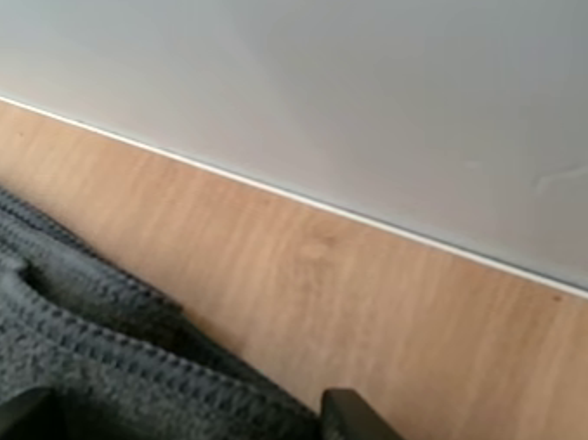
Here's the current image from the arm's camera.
Q: distance between the spot at pixel (139, 439) and the spot at pixel (30, 137)? (in cm) Just the number.
9.6
How far off is the spot at pixel (271, 376) from whoever took this picture? (in cm) Just the number.
12.8
The spot at pixel (500, 362) and the spot at pixel (273, 319): distance? (in cm) Just the number.
4.4
Depth reading at the spot at pixel (496, 139)? (in cm) Just the number.
11.9
How far does the spot at pixel (500, 362) lie from the point of view of this shot? (in cm) Just the number.
11.4
distance camera the spot at pixel (30, 137)
(in cm) Just the number.
18.3
If you measured straight from the spot at pixel (526, 328) to the spot at pixel (271, 376) with a ruler, what would you get? (in cm) Just the number.
4.7
Please report the distance between the lens and the spot at pixel (273, 319). (in cm) Just the number.
13.3
